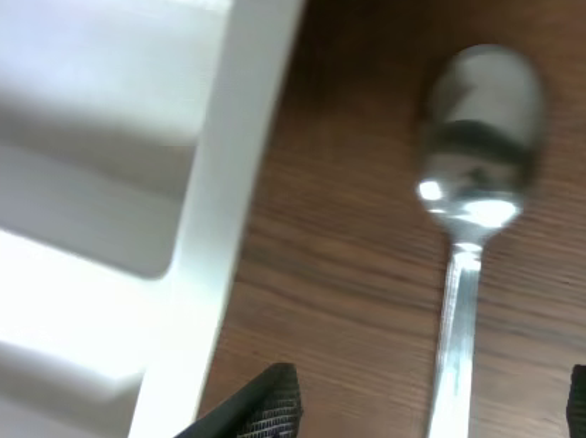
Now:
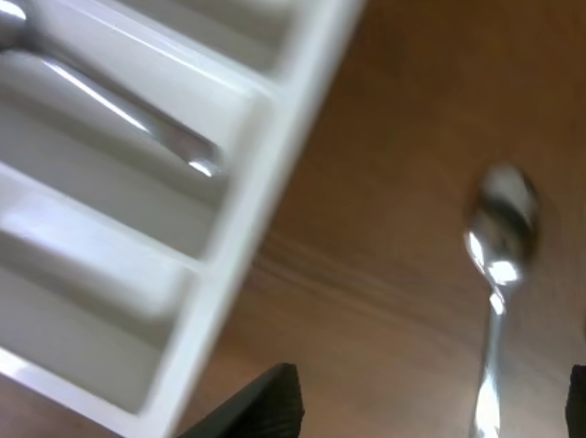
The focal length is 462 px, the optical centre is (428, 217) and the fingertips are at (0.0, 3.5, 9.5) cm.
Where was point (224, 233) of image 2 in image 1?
[195, 214]
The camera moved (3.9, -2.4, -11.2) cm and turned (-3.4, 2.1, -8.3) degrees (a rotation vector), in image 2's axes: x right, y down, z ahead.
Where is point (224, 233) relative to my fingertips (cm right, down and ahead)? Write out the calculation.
Match in image 1: (195, 214)
Lens distortion: small
Corrected for the turn = (195, 214) rotated by (3.4, -2.1, 8.3) degrees = (177, 151)
Parallax in y = 151 − 233 = -82 px
Pixels from centre = 151 − 217 = -66 px
Depth = (focal length × move down − pixels from centre × move ahead) ÷ parallax = (462 × (-2.4) − (-66) × (-11.2)) ÷ (-82) = (-1108.8 − 739.2) ÷ (-82) = -1848 ÷ (-82) = 22.5 cm
Right of the camera = (x − centre x) × depth ÷ focal length = (224 − 428) × 22.5 ÷ 462 = -9.9 cm
Down from the camera = (y − centre y) × depth ÷ focal length = (233 − 217) × 22.5 ÷ 462 = 0.8 cm
Offset = (right, down, depth) − fingertips = (-9.9, 0.8, 22.5) − (0.0, 3.5, 9.5) = (-9.9, -2.7, 13.0) cm
Between the fingers? no
